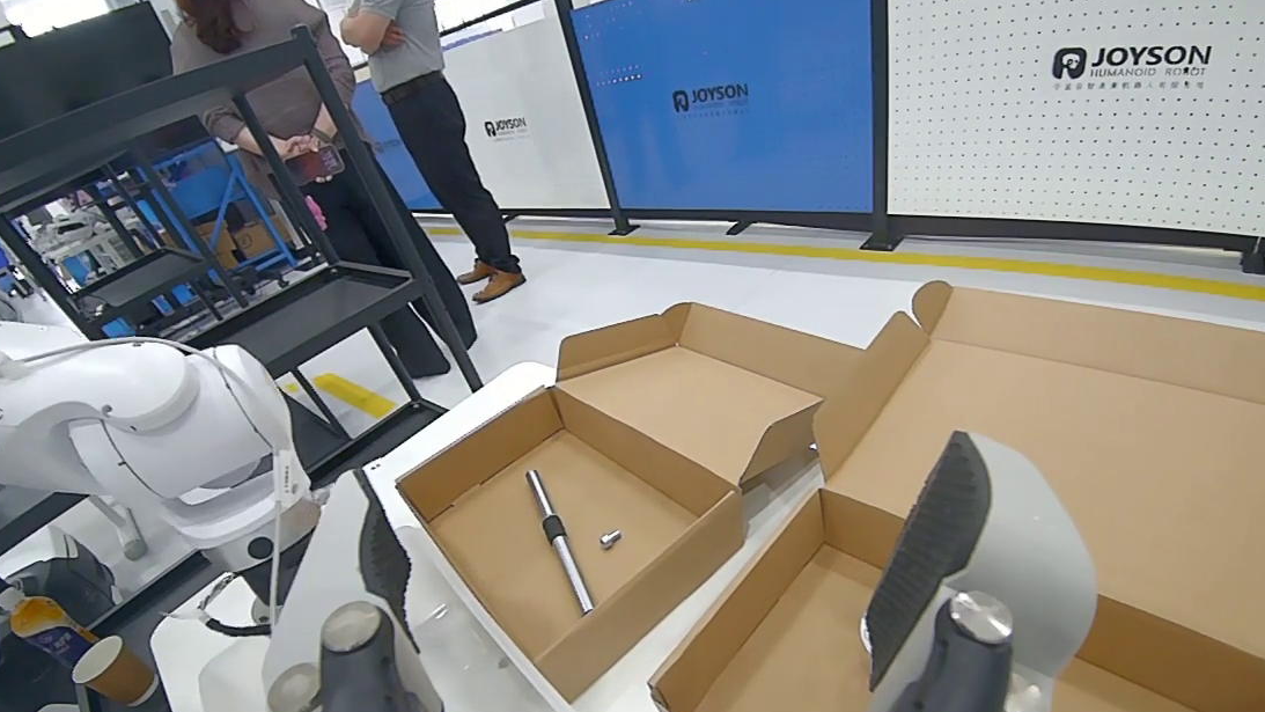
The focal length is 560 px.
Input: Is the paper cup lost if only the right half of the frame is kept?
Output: yes
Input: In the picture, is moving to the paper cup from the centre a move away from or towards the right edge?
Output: away from
